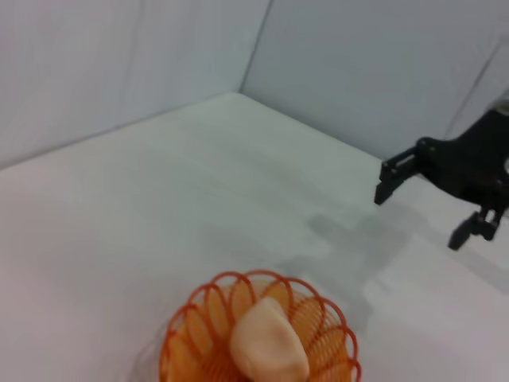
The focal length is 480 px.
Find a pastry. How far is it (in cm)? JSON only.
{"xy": [270, 344], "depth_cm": 33.0}
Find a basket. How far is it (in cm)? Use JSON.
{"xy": [199, 334], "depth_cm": 35.1}
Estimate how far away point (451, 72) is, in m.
0.80
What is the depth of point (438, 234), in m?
0.71
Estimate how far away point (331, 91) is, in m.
0.89
